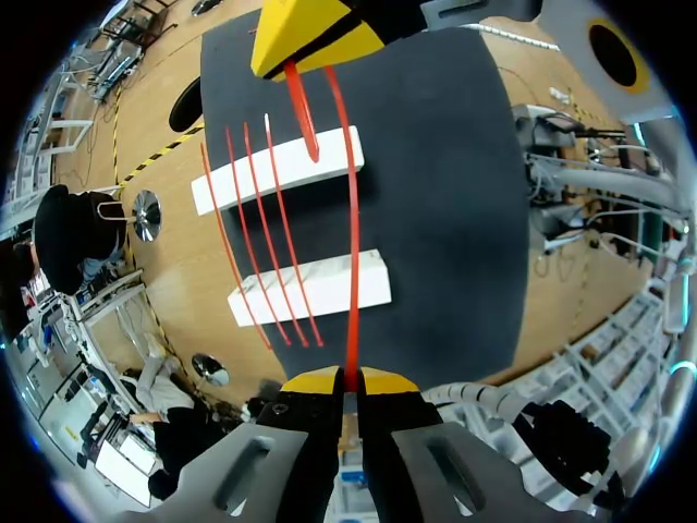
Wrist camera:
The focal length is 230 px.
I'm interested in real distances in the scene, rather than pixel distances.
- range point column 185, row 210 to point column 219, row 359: 44.4 inches
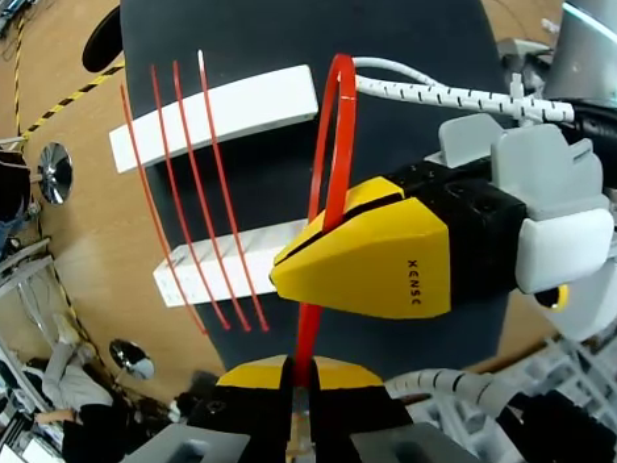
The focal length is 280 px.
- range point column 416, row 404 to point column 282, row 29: 84.9 inches
